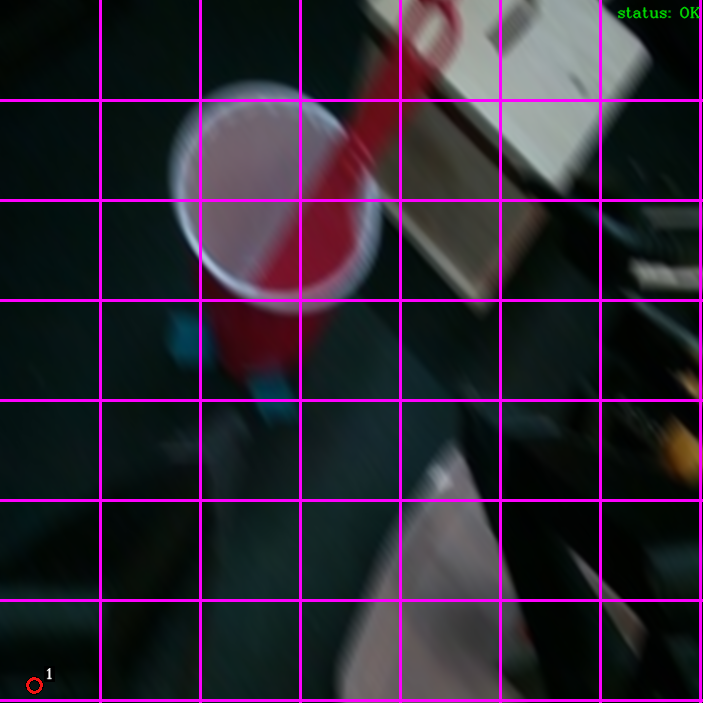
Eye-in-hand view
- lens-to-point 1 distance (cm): 7
